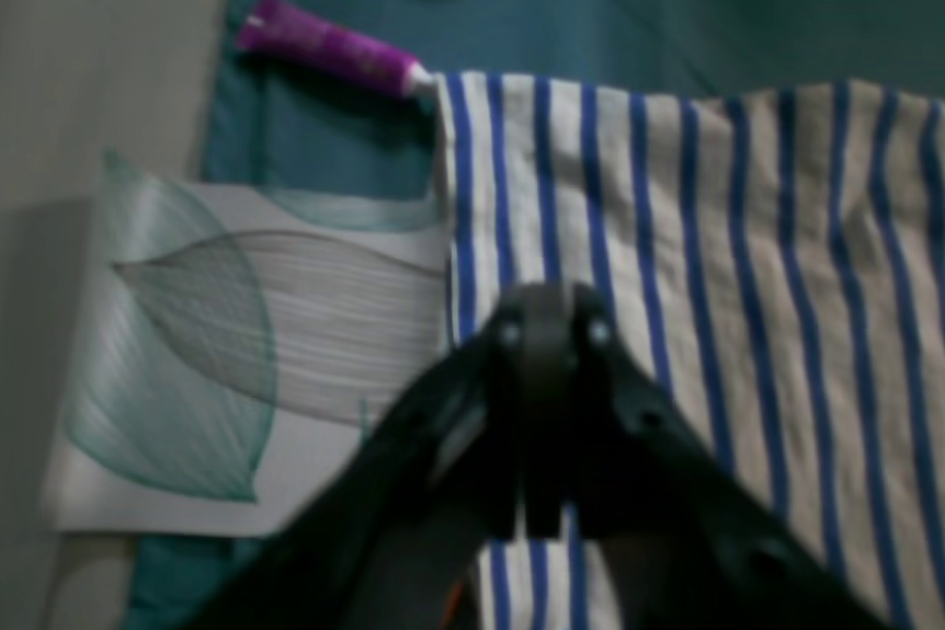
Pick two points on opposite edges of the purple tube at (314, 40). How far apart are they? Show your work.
True size ≈ 7.4 cm
Opposite edges: (246, 19), (427, 77)
Size in pixels = √((427 − 246)² + (77 − 19)²) = 190 px
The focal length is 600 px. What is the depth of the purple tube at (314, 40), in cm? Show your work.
Depth = focal length × true size ÷ size in pixels = 600 × 7.4 ÷ 190 = 23.4 cm
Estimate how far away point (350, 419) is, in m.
0.202
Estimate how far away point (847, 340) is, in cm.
21.0
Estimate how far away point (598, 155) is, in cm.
21.4
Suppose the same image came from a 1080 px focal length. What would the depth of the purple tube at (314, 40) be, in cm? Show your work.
Depth = focal length × true size ÷ size in pixels = 1080 × 7.4 ÷ 190 = 42.1 cm
